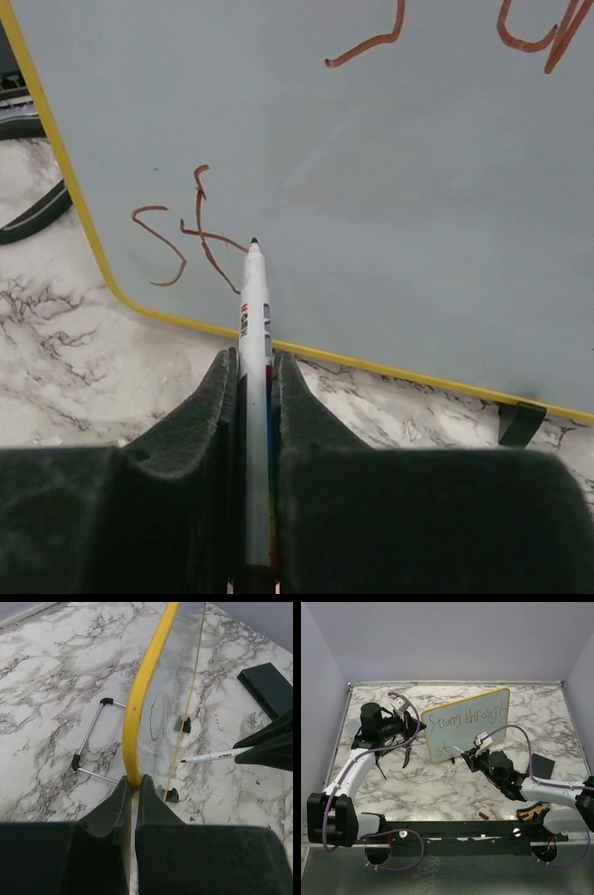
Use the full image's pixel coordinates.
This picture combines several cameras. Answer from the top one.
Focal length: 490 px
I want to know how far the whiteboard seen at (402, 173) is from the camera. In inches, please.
6.9 in or so.
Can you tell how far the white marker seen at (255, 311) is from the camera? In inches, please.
Depth: 6.2 in.
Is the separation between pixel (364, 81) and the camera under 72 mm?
No.
